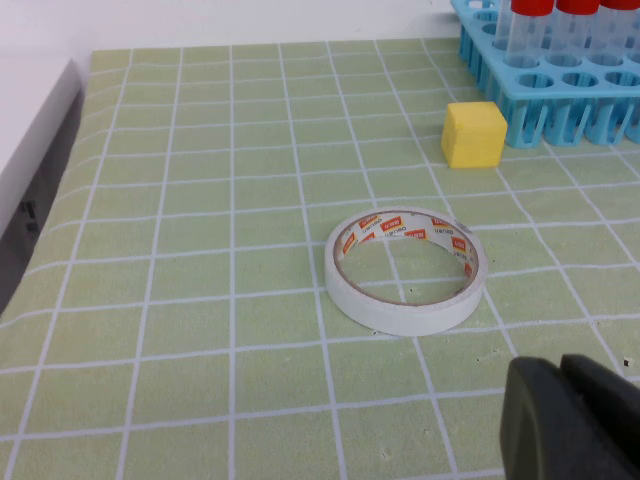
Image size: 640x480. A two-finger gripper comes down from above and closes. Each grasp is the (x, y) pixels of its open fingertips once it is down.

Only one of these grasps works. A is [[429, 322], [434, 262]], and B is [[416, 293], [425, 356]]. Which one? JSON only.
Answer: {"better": "B", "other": "too_narrow"}

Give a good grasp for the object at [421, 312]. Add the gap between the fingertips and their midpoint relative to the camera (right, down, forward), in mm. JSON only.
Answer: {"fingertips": [[445, 276], [504, 283]], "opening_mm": 32, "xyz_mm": [86, 19, 344]}

